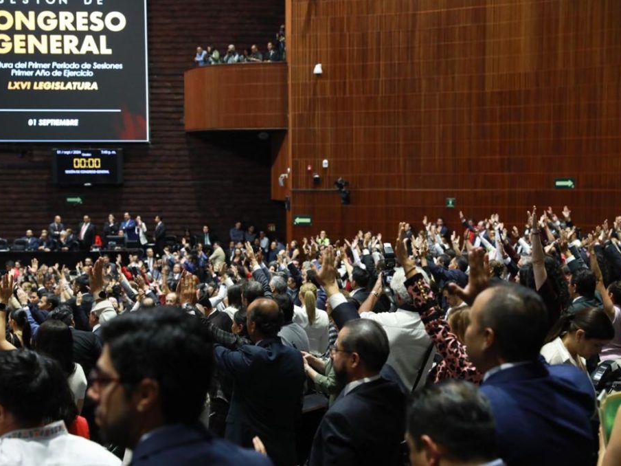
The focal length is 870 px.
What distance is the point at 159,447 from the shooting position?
1876 mm

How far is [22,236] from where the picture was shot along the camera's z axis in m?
22.4

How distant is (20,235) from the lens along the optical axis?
22.3 m

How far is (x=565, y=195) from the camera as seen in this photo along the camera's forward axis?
17.3 metres

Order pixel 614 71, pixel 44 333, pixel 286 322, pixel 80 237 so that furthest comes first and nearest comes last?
pixel 80 237 > pixel 614 71 > pixel 286 322 > pixel 44 333

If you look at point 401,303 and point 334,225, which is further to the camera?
point 334,225

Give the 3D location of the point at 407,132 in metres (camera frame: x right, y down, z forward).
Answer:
(2.11, -2.17, 18.89)

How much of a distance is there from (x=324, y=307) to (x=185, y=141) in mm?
15957

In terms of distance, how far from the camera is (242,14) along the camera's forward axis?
74.4 ft

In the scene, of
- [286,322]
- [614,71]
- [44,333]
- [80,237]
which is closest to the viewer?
[44,333]

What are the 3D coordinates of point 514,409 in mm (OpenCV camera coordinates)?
(560, 484, 2390)

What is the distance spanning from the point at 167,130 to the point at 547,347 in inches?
771

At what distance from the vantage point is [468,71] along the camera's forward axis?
18118mm

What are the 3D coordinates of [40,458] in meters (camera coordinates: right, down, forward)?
(-0.75, 0.62, 2.39)

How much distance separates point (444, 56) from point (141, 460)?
17.3 metres

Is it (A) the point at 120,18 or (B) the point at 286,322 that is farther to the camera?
(A) the point at 120,18

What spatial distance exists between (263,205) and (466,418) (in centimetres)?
2101

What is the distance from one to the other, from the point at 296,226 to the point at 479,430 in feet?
57.8

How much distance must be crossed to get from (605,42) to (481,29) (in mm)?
2493

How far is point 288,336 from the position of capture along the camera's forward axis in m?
5.01

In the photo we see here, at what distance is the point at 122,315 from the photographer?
2.03 metres

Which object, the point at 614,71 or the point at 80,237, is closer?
the point at 614,71

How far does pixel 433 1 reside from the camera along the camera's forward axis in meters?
18.3
